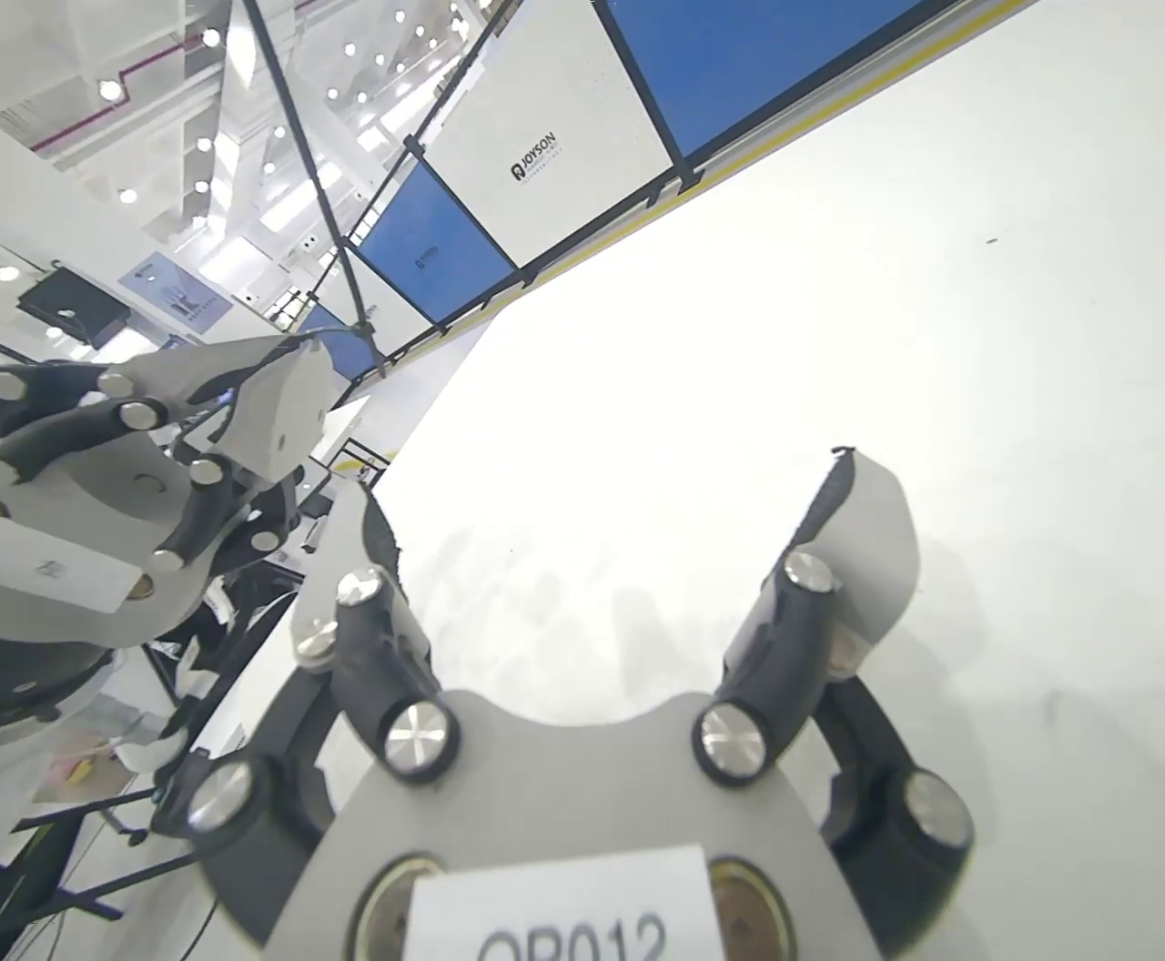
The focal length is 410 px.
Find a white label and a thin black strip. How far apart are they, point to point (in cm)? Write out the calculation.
White label: pixel (644, 905), depth: about 4.3 cm
Thin black strip: pixel (689, 178), depth: about 207.7 cm
Offset across the image: about 150.8 cm
Depth offset = 207.7 - 4.3 = 203.4 cm
Total distance = sqrt(offset across the image^2 + depth offset^2) = sqrt(150.8^2 + 203.4^2) = 253.2 cm
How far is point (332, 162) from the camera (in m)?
4.119
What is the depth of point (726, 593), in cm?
16.0
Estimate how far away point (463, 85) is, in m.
1.939
